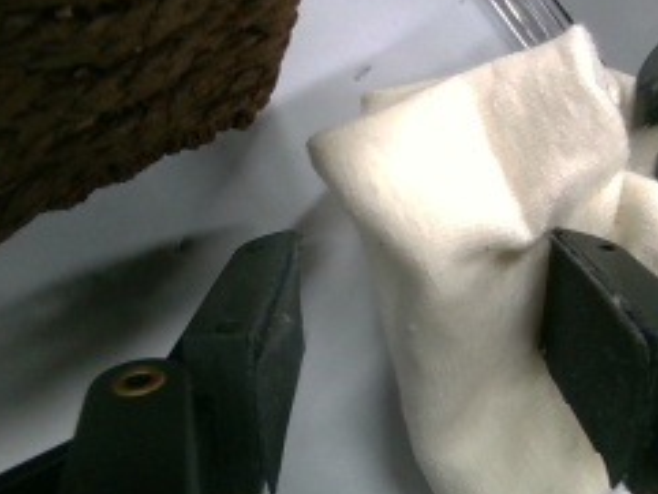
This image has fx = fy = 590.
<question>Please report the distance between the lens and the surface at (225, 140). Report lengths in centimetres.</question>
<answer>Depth: 11.6 cm.</answer>
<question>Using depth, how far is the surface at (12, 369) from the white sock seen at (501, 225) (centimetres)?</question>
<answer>Somewhere around 7.9 cm.</answer>
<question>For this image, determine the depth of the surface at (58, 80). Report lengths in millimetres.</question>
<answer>Looks like 76 mm.</answer>
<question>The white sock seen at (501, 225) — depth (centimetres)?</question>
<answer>Somewhere near 8.0 cm.</answer>
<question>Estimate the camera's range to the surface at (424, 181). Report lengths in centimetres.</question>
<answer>Roughly 7.8 cm from the viewpoint.</answer>
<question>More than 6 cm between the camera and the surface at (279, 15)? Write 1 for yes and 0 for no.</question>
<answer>1</answer>
